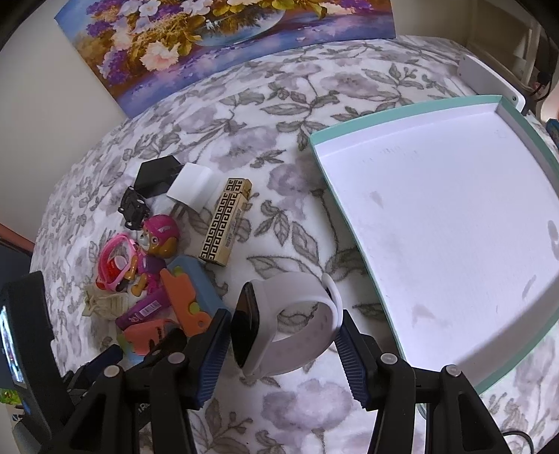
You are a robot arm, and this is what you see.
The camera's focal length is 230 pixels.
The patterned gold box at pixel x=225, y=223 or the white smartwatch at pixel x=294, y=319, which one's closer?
The white smartwatch is in front.
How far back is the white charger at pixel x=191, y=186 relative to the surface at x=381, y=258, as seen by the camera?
Around 5.2 cm deeper.
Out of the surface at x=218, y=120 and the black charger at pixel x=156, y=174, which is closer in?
The black charger at pixel x=156, y=174 is the nearer one.
